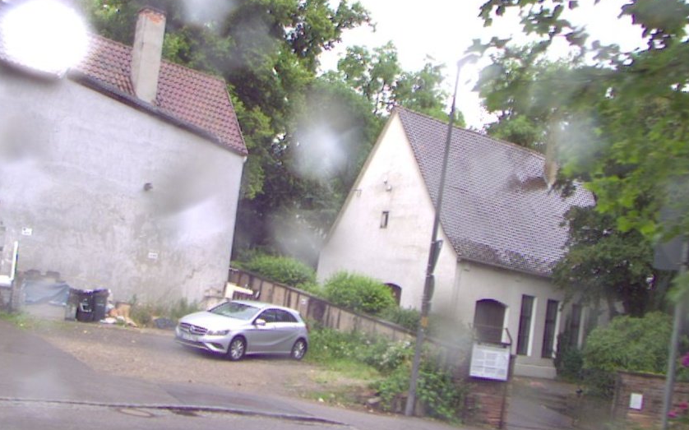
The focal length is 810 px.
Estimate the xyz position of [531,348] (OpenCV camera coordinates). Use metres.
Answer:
(7.48, 5.22, 33.51)

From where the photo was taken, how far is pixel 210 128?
94.8ft

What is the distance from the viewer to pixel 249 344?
20.3 metres

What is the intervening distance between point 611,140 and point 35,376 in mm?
9761

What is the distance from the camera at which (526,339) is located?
3366 centimetres

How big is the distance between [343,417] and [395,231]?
19115 millimetres

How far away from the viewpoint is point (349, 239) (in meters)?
37.1

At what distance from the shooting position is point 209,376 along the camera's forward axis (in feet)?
56.9

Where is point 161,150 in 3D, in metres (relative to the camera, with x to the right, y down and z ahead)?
(-6.20, -2.12, 27.28)

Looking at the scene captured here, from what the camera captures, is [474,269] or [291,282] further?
[474,269]

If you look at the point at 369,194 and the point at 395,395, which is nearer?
the point at 395,395

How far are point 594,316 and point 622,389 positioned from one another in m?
14.4

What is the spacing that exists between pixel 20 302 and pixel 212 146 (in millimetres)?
9020

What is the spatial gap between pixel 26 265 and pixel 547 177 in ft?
80.6

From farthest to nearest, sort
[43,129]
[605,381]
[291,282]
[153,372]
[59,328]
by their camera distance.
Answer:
[291,282] > [43,129] > [605,381] > [59,328] > [153,372]

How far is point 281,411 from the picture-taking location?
1442 centimetres

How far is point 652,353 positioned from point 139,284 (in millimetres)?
15686

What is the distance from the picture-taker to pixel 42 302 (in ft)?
72.3

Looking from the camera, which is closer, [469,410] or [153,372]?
[153,372]

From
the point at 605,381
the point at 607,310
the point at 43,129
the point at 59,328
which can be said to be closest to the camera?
the point at 59,328

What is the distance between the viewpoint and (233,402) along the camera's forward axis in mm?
14497

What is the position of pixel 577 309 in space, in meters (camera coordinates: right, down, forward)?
(9.92, 4.00, 36.09)

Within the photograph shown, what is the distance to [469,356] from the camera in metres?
19.8
